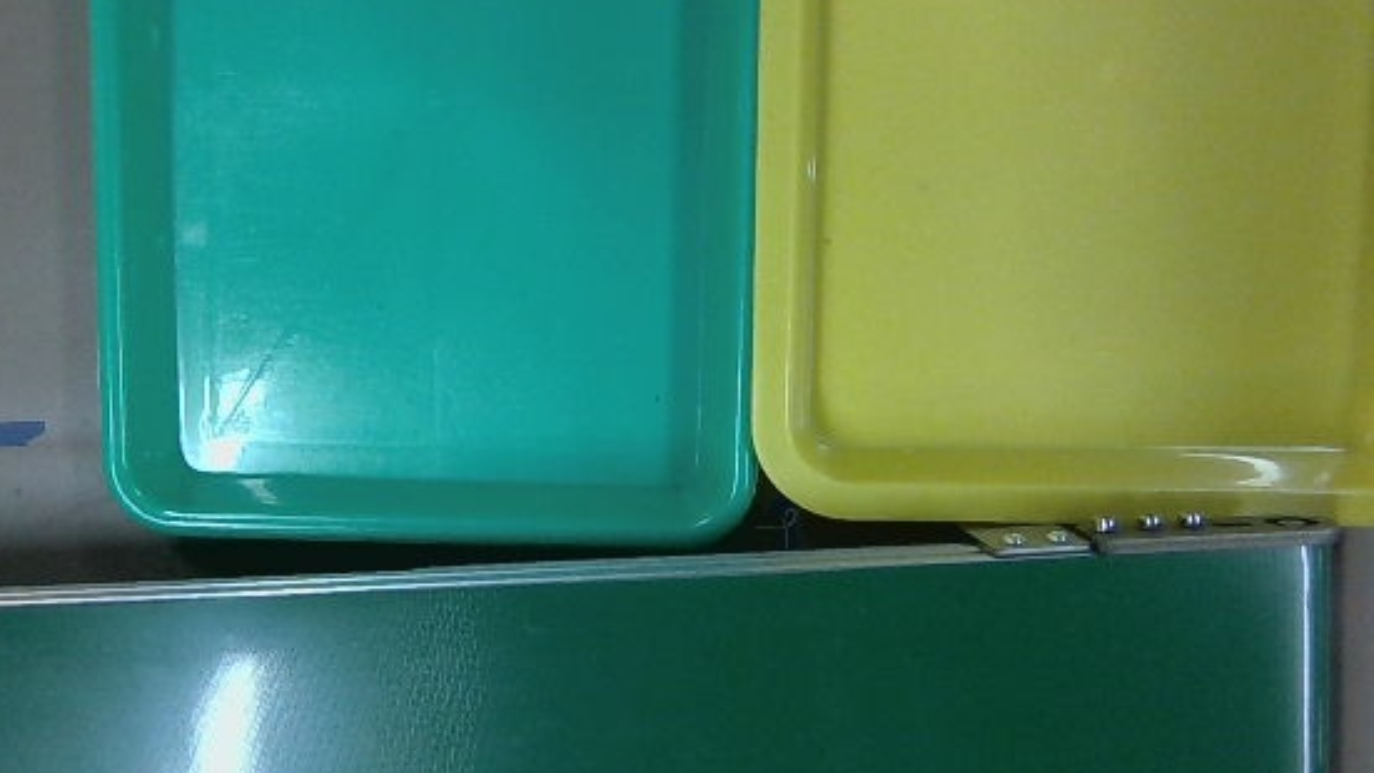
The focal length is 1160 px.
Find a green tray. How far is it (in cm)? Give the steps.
Location: (422, 58)
Opposite edges: (98, 177), (751, 177)
Size in pixels = 751 − 98 = 653 px
Real size ≈ 24.9 cm
Depth = focal length × real size ÷ size in pixels = 1160 × 24.9 ÷ 653 = 44.2 cm
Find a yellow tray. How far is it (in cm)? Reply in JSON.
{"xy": [1066, 270], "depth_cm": 44.4}
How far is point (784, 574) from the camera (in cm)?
39.5
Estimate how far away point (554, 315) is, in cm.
45.8
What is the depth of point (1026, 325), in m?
0.45
